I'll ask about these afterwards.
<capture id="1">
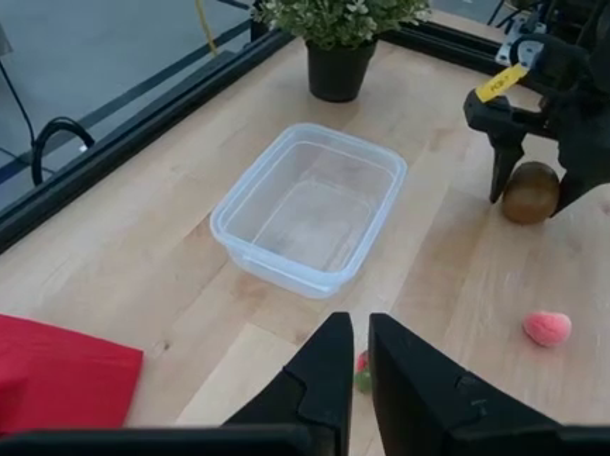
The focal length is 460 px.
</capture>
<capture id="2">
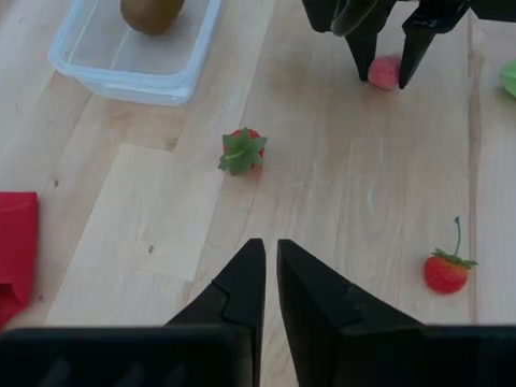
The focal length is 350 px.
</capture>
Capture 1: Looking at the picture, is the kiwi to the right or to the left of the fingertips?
Right
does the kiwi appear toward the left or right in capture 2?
Left
